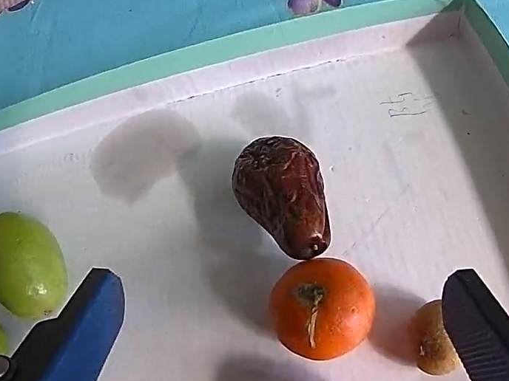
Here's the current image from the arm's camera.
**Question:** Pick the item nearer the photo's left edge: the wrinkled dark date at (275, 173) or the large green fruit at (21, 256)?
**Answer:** The large green fruit.

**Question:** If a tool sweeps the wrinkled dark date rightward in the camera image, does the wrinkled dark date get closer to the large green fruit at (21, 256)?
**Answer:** No.

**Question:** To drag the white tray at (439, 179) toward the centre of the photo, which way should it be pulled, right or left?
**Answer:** Left.

